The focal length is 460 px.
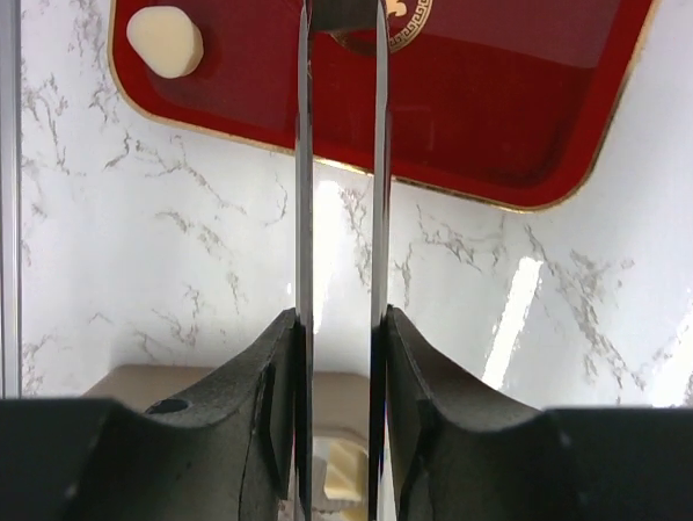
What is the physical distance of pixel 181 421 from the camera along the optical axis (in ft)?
0.204

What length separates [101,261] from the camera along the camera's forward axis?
0.273 metres

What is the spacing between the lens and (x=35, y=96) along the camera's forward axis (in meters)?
0.251

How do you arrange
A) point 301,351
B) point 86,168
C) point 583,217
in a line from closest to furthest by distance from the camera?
1. point 301,351
2. point 583,217
3. point 86,168

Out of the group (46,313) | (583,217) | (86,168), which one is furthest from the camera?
(46,313)

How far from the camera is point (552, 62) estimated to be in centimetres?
21.6

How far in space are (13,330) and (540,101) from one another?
34.4 centimetres

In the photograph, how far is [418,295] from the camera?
25.7 cm

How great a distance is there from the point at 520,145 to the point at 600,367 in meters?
0.135

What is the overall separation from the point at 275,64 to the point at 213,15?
39mm

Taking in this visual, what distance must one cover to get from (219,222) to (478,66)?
159 millimetres

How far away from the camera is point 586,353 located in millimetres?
256

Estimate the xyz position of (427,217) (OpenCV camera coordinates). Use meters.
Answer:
(0.043, -0.023, 0.245)

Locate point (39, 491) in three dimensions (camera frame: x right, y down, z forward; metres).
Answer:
(-0.021, 0.016, 0.030)

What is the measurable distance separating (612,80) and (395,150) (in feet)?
0.338

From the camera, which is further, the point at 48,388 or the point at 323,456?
the point at 48,388

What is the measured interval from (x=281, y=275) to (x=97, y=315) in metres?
0.123

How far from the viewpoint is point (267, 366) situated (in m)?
0.094

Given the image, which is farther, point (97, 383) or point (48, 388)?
point (48, 388)

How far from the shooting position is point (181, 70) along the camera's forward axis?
219mm

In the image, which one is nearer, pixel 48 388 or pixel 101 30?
pixel 101 30

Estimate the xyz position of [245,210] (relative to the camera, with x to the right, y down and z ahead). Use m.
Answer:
(-0.057, -0.028, 0.255)

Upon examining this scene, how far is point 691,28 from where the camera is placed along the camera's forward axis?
20.9 cm
